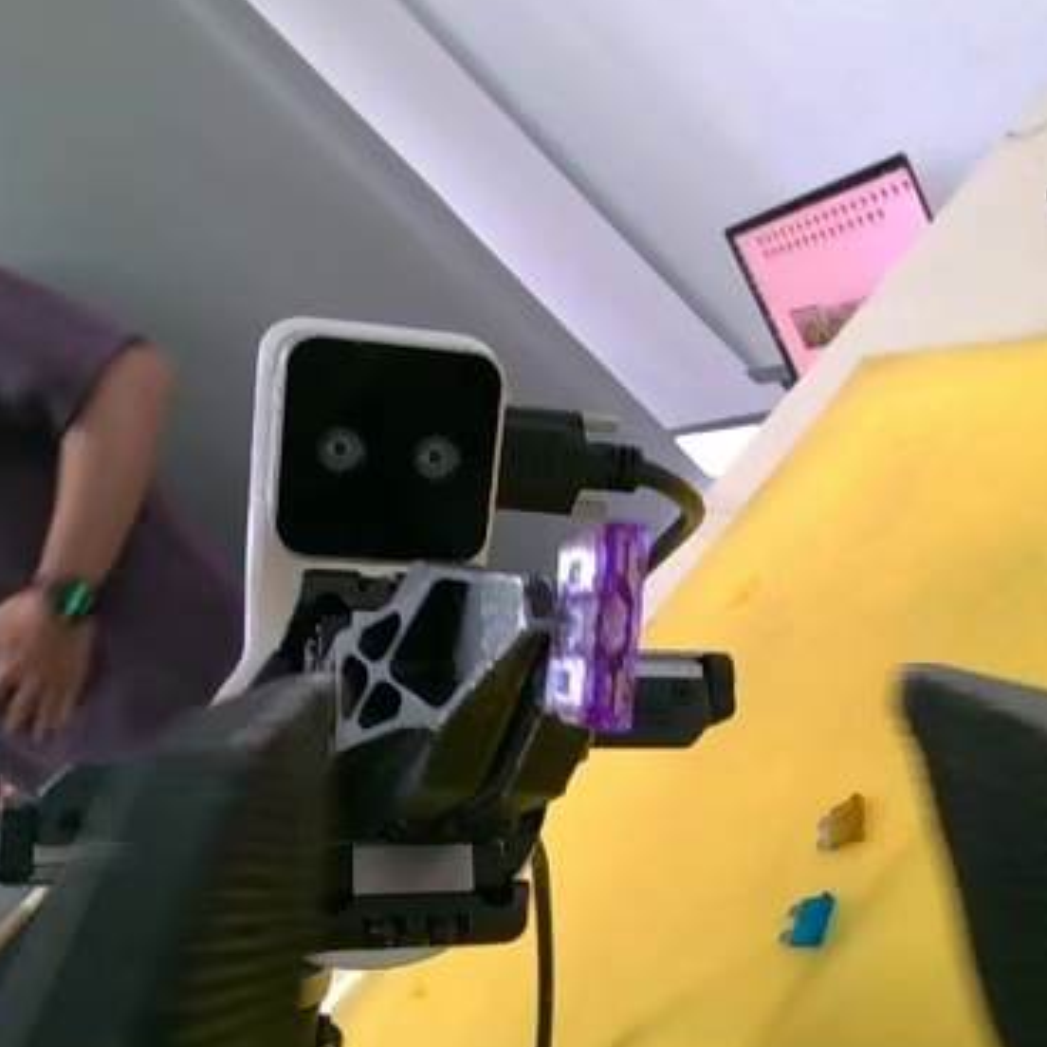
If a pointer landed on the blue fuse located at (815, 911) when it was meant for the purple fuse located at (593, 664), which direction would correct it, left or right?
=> Left
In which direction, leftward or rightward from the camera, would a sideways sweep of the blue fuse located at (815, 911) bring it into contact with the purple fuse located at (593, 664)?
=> Leftward
